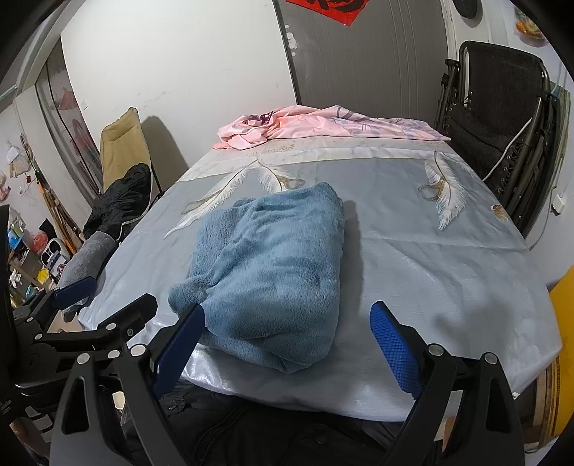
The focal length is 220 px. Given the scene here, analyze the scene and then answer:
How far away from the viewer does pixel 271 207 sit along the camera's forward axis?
1.109 feet

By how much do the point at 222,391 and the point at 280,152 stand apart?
699mm

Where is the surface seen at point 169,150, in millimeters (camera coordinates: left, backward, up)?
(769, -1186, 608)

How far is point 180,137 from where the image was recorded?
1.115 meters

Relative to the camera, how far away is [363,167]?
53.1 centimetres

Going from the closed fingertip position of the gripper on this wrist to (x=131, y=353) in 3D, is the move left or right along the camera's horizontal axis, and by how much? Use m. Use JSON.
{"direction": "left", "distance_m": 0.064}

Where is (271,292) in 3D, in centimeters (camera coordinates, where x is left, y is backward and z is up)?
(1.7, -22.2, -4.9)

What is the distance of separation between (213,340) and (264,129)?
0.820 meters

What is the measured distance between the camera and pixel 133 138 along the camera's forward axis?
926 millimetres

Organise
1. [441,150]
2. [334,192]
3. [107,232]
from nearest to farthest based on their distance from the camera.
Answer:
[334,192] < [441,150] < [107,232]

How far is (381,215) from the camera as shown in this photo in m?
0.390

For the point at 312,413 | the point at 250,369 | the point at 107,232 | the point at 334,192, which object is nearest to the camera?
the point at 312,413

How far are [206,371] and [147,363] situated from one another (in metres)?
0.216

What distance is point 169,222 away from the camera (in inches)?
20.86

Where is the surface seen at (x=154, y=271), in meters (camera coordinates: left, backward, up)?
(0.278, -0.398, -0.057)

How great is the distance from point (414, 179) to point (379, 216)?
0.184 meters

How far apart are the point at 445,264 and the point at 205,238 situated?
36.4 centimetres

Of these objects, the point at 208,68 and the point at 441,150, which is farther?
the point at 208,68

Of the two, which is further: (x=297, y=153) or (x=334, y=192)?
(x=297, y=153)

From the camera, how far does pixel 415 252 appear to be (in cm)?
31.3

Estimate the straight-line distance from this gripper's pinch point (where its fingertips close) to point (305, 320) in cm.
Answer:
8.7

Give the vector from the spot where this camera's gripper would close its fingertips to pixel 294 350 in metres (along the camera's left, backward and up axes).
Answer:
(-0.005, -0.069, -0.068)

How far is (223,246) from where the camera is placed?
0.283 meters

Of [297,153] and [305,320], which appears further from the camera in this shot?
[297,153]

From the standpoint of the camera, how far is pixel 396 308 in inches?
10.10

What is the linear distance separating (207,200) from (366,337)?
51.1 centimetres

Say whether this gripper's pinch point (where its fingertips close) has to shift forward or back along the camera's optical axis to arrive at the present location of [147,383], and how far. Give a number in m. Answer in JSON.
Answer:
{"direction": "back", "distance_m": 0.077}
